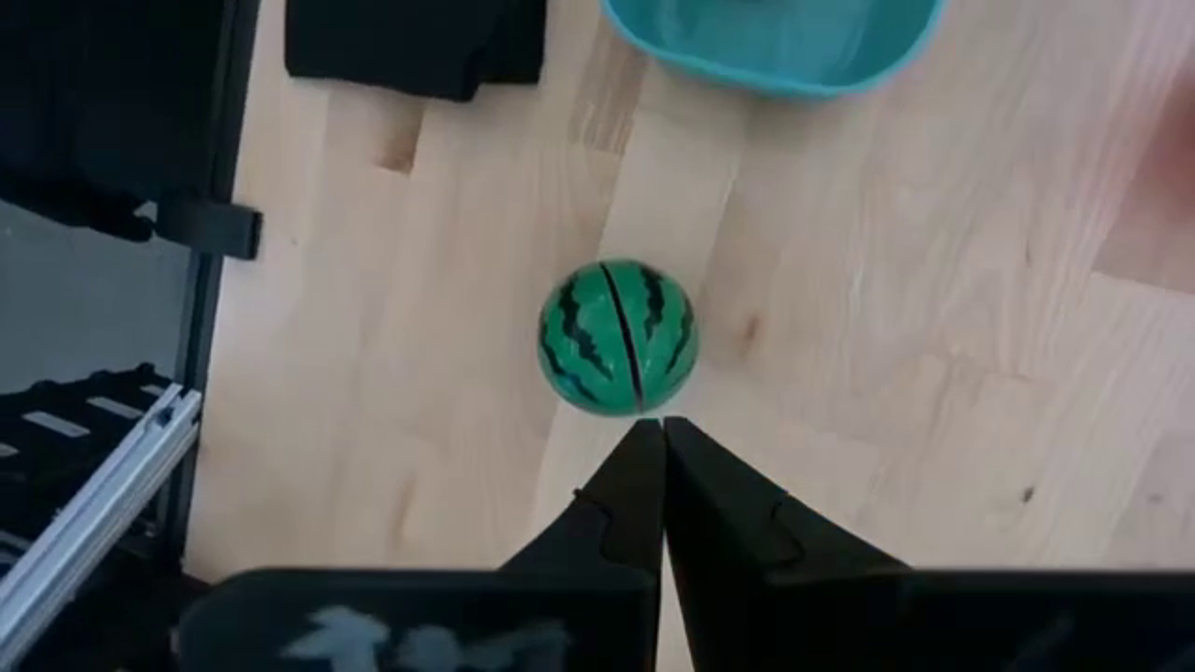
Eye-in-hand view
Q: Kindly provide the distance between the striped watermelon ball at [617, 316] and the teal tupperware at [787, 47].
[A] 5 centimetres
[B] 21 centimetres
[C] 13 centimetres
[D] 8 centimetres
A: C
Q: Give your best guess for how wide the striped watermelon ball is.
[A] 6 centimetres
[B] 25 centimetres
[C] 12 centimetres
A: A
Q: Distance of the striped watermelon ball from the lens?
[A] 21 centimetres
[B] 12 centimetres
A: A
